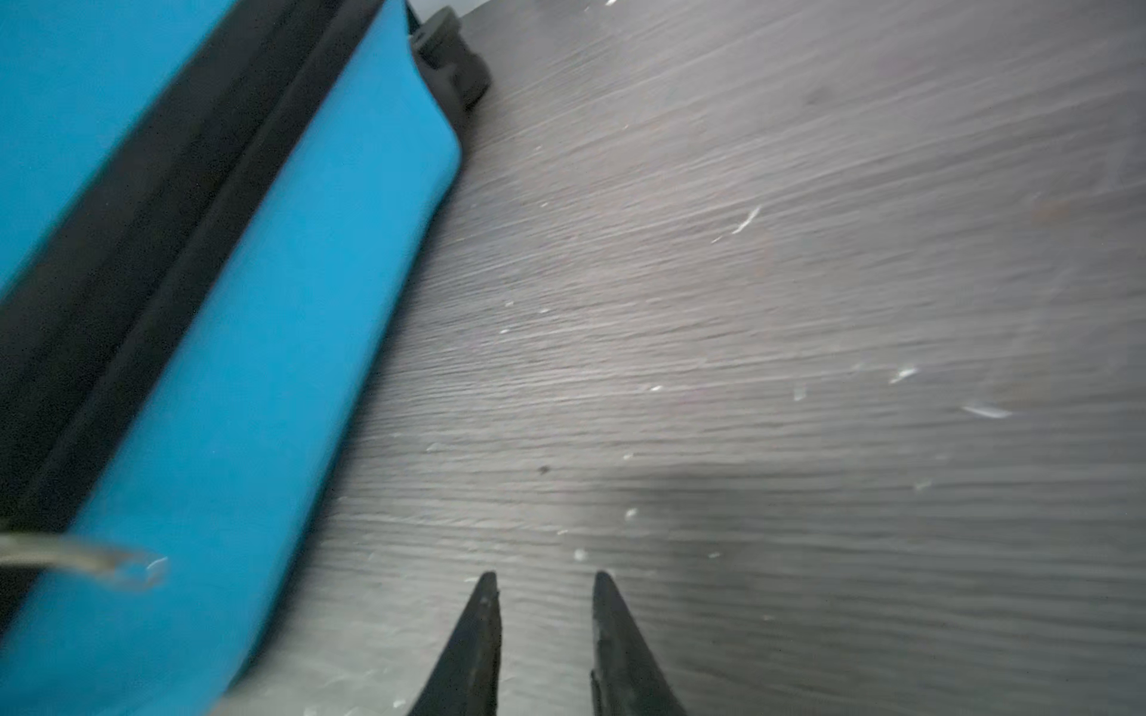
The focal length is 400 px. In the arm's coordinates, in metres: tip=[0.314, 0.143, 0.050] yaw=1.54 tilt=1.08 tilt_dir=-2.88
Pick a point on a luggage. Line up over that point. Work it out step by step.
Luggage: pixel (248, 371)
Going straight down, the gripper lands at: (604, 595)
Gap right in the image ≈ -0.111 m
Gap up in the image ≈ 0.071 m
Image right, in the arm's axes = (cos(yaw), sin(yaw)) = (cos(1.54), sin(1.54)) = (0.031, 1.000)
Image up, in the arm's axes = (-sin(yaw), cos(yaw)) = (-1.000, 0.031)
Move = gap right · image right + gap up · image up = -0.111 · (0.031, 1.000) + 0.071 · (-1.000, 0.031) = (-0.074, -0.109) m
Goal = tip + move = (0.314, 0.143) + (-0.074, -0.109) = (0.240, 0.034) m
Length of the move = √((-0.074)² + (-0.109)²) = 0.132 m
Lined up before moving (within 0.02 m)? 0.132 ≥ 0.02, so no
